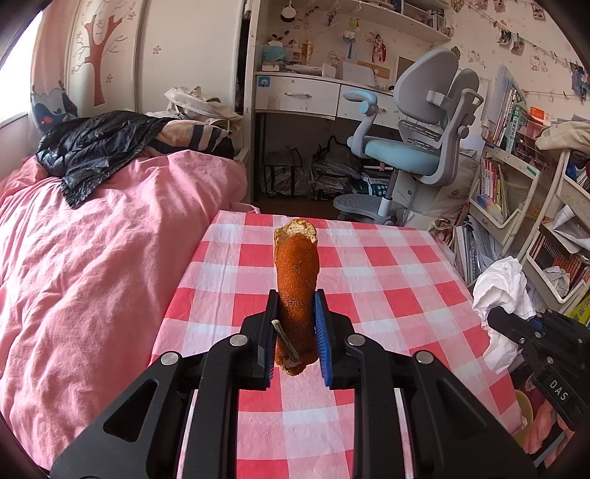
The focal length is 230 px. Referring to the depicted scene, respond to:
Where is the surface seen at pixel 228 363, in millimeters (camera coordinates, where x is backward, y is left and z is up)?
(-65, 22, -41)

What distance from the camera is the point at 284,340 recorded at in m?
0.098

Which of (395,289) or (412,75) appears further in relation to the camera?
(412,75)

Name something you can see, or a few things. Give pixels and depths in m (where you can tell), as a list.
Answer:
- red-and-white checked table [369, 265]: 0.374 m
- tissue [499, 291]
- black jacket [95, 147]

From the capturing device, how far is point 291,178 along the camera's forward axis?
1.398 meters

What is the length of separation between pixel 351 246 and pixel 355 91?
590mm

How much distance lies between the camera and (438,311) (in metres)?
0.296

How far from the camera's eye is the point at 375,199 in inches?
46.81

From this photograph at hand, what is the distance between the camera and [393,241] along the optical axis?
43.8 cm

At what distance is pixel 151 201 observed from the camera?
0.375 meters

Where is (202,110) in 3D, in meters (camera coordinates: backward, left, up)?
(-0.761, 0.365, 0.524)

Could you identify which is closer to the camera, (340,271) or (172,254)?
(172,254)

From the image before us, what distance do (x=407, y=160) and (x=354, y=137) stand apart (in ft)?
0.685

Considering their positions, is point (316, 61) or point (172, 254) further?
point (316, 61)

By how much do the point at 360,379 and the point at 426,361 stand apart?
0.95 inches

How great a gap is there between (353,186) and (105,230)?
1.464m

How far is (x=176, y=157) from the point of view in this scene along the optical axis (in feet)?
1.663

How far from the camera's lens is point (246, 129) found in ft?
3.121
